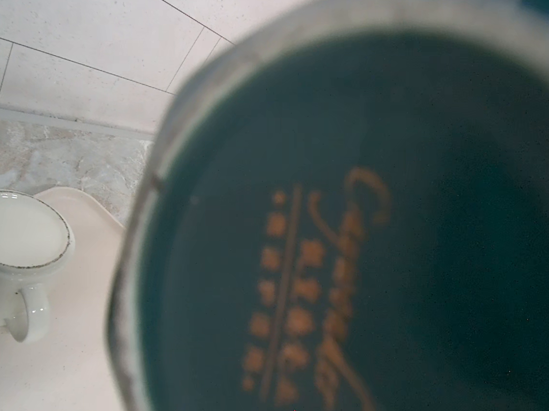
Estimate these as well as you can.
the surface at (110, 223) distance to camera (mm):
433
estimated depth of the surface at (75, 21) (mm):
446
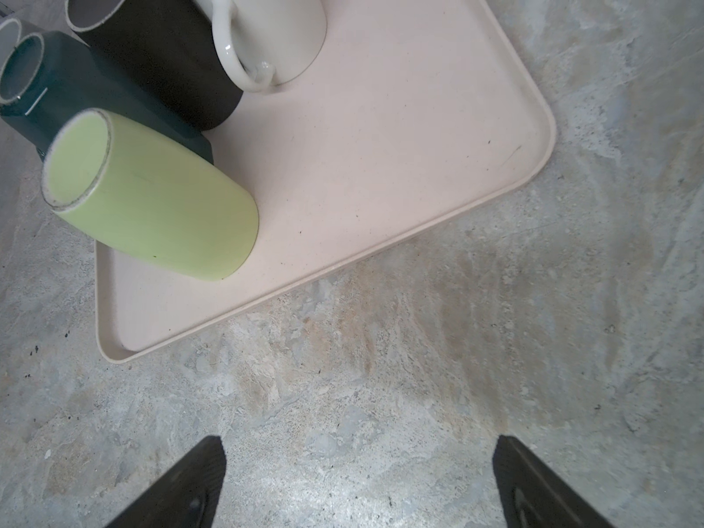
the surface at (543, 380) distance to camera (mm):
157
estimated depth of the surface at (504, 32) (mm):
216
